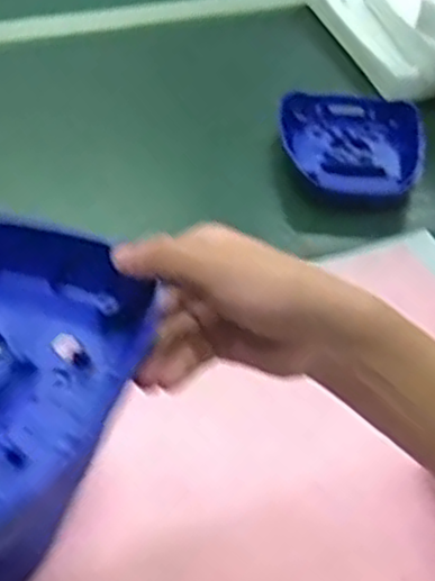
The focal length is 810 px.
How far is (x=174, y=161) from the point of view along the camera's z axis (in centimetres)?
123.7

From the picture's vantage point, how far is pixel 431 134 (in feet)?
3.457

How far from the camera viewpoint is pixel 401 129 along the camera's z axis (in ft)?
3.218

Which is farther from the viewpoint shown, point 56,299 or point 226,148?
point 226,148

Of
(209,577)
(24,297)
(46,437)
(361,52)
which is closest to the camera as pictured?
(46,437)

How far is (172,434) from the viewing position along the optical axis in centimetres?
64.2

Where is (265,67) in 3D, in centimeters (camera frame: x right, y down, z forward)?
(7.3, -33.7, 119.1)

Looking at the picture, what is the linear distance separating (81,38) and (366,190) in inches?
19.34

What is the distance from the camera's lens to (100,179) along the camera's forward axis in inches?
47.43

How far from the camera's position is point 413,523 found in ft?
1.994

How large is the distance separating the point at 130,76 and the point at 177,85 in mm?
70

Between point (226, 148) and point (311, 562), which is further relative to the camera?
point (226, 148)

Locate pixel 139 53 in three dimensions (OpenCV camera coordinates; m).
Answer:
(-0.113, -0.343, 1.146)

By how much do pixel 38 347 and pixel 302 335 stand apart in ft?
0.430

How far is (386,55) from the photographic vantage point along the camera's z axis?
105.2 cm

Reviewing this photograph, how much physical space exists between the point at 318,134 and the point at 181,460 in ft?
1.603

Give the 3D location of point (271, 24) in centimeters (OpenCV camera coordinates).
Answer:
(8.0, -40.0, 117.1)

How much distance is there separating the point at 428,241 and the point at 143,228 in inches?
21.18

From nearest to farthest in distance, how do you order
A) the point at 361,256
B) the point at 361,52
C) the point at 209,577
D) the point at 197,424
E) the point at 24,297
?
the point at 24,297
the point at 209,577
the point at 197,424
the point at 361,256
the point at 361,52

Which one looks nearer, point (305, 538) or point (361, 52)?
point (305, 538)

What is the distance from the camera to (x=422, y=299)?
783 millimetres

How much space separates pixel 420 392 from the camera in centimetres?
41.8

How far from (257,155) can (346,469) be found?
0.726m
